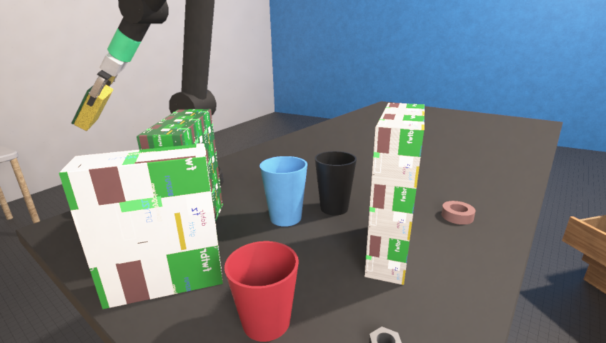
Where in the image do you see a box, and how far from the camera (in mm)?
(145, 221), 406 mm

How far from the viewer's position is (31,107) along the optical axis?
2.094 meters

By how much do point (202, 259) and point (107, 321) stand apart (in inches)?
5.22

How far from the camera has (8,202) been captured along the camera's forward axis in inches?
81.69

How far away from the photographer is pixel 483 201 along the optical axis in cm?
69.2

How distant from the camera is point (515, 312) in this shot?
1.210m

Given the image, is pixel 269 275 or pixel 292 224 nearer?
pixel 269 275

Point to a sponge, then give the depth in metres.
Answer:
(93, 111), 0.792 metres

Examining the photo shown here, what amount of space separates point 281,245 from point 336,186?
0.234m

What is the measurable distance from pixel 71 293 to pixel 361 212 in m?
0.487

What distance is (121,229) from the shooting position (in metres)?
0.400

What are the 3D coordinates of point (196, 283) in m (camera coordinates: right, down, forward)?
(-0.148, 0.155, 0.459)

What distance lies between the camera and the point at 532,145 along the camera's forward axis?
102.0cm

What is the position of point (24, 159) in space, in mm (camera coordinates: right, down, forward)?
(-1776, -75, 2113)

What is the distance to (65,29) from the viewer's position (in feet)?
7.129

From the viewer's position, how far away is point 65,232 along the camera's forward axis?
1.980ft

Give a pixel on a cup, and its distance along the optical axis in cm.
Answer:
(284, 189), 57.3 cm

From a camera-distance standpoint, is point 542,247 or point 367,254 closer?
point 367,254

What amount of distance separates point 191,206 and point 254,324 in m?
0.160
